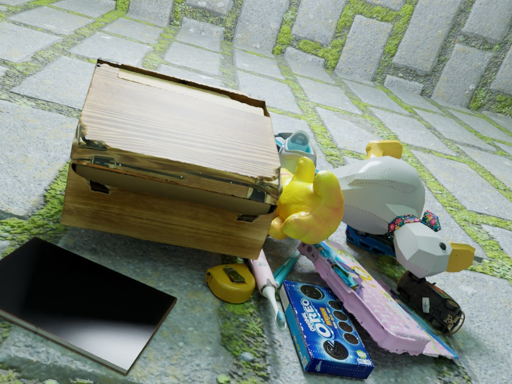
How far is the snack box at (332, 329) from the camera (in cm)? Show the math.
Edge pixels: (285, 280), (366, 378)
True span ≈ 16.4 cm
Apparent span = √((366 - 285)² + (378 - 280)²) = 127 px
Focal length ≈ 500 px
Distance from the camera = focal length · true span / apparent span = 500 · 16.4 / 127 = 64.6 cm
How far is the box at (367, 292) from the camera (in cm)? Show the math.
Edge pixels: (301, 242), (425, 355)
True span ≈ 24.3 cm
Apparent span = √((425 - 301)² + (355 - 242)²) = 168 px
Distance from the camera = focal length · true span / apparent span = 500 · 24.3 / 168 = 72.3 cm
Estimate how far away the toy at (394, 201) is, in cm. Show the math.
Edge pixels: (369, 143), (459, 271)
True span ≈ 25.8 cm
Apparent span = √((459 - 369)² + (271 - 143)²) = 156 px
Distance from the camera = focal length · true span / apparent span = 500 · 25.8 / 156 = 82.7 cm
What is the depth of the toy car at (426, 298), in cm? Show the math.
Edge pixels: (401, 276), (461, 327)
True span ≈ 12.0 cm
Apparent span = √((461 - 401)² + (327 - 276)²) = 79 px
Distance from the camera = focal length · true span / apparent span = 500 · 12.0 / 79 = 75.9 cm
